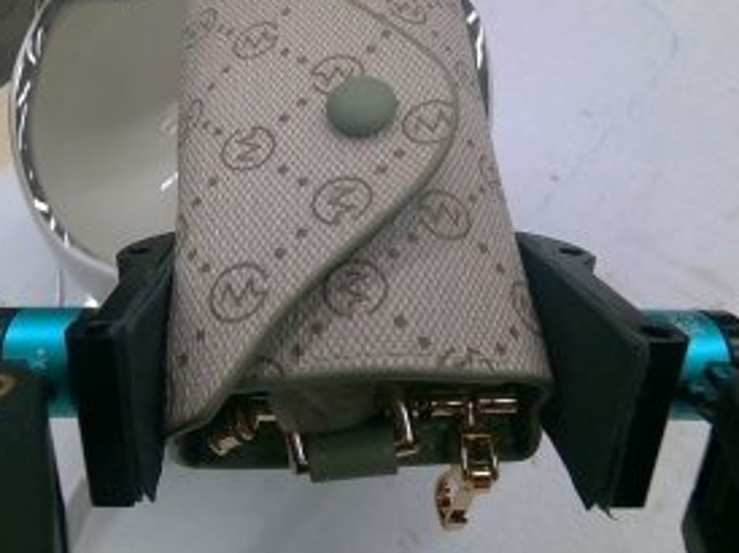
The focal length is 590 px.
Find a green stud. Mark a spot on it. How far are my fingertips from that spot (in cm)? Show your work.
Where the fingertips would meet: at (346, 308), depth ≈ 11.4 cm
Green stud: at (362, 101), depth ≈ 8.7 cm
Forward = object depth − fingertip depth = 8.7 − 11.4 = -2.7 cm
Right of the fingertips ≈ 0.0 cm
Down from the fingertips ≈ -3.3 cm
Straight-line distance = √(forward² + right² + down²) = √((-2.7)² + 0.0² + (-3.3)²) = 4.3 cm
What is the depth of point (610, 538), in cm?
17.5
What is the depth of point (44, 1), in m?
0.148
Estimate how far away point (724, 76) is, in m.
0.248
